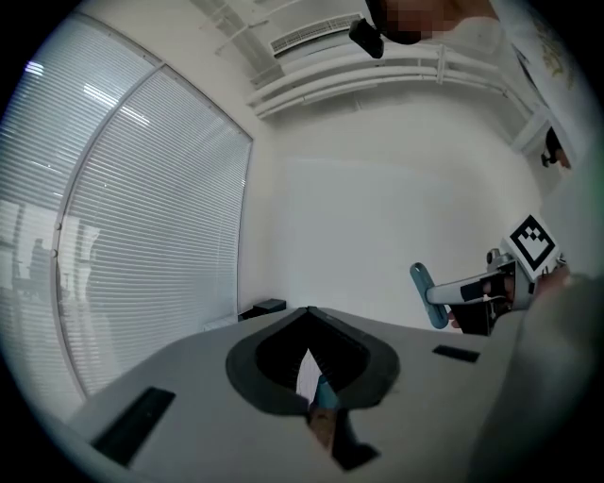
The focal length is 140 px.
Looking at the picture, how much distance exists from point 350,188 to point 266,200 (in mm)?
785

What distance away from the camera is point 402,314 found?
0.770 m

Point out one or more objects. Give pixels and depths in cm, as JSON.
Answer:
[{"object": "knife", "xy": [423, 294], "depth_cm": 16.6}]

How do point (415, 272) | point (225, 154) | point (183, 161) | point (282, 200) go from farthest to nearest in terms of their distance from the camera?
point (282, 200) > point (225, 154) > point (183, 161) > point (415, 272)

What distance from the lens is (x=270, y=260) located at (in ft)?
4.005

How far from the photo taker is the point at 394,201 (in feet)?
2.952

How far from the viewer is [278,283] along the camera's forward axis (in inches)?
45.54

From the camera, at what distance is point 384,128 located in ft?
3.220

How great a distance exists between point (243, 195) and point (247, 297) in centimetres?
83.4

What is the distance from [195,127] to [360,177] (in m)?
1.253

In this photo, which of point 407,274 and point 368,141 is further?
point 368,141

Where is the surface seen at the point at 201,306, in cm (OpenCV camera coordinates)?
(-62.4, 40.8, 72.1)

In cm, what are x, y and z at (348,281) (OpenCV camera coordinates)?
(31.8, 29.1, 94.8)

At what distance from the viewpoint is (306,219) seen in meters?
1.145

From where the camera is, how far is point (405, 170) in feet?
2.908

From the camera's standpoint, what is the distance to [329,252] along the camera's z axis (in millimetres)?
1032

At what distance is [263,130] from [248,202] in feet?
3.057

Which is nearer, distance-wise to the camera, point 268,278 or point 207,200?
point 207,200
